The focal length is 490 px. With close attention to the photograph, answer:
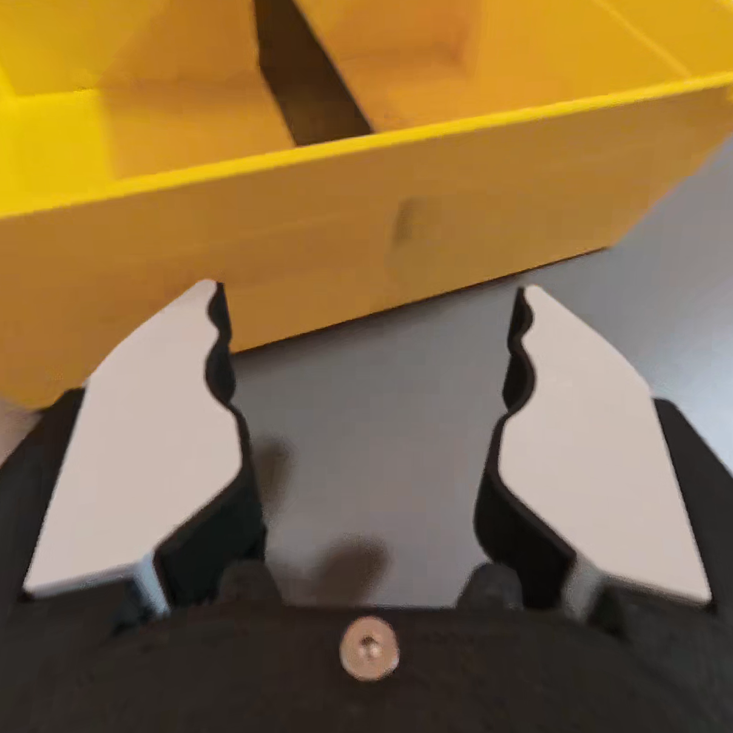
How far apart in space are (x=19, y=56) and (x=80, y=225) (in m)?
0.213

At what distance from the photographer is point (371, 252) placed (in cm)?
15.5

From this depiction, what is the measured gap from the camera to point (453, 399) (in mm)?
196

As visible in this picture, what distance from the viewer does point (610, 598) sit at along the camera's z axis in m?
0.064

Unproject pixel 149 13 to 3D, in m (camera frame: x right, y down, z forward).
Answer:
(-0.112, -0.184, 0.233)

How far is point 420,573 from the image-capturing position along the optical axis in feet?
0.550

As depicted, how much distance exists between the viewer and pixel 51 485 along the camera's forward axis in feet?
0.242

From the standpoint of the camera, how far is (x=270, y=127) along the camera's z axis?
256mm

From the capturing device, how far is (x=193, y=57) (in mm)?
257

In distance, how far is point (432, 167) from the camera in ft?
0.415

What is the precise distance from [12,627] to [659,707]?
0.069 meters

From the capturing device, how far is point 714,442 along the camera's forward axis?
0.198 meters

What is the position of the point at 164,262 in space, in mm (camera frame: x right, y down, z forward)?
(-51, -28, 122)

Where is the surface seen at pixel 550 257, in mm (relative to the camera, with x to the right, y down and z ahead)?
(83, -51, 215)
